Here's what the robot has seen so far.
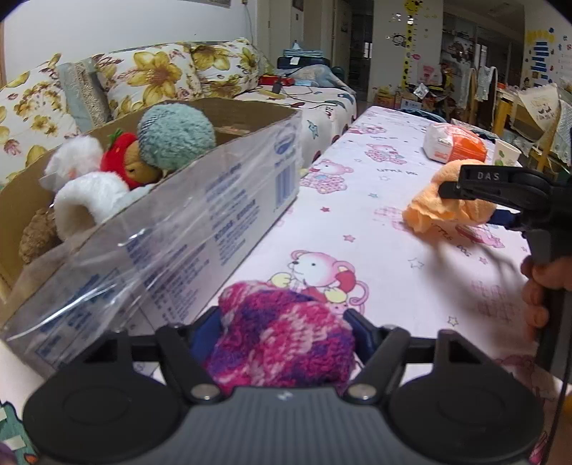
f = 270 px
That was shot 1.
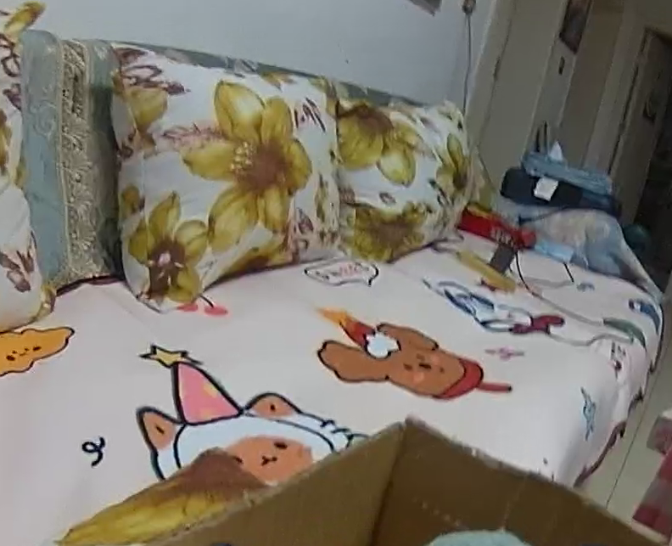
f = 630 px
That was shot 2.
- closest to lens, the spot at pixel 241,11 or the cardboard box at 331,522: the cardboard box at 331,522
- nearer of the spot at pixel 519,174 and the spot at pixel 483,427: the spot at pixel 483,427
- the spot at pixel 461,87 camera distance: 209.0 centimeters
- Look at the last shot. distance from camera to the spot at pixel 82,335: 67.2 centimeters
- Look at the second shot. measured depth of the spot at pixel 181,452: 53.1 centimeters
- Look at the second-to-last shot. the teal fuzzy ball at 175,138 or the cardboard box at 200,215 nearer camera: the cardboard box
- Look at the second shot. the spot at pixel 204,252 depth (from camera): 85.1 centimeters
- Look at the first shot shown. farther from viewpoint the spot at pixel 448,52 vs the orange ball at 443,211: the spot at pixel 448,52
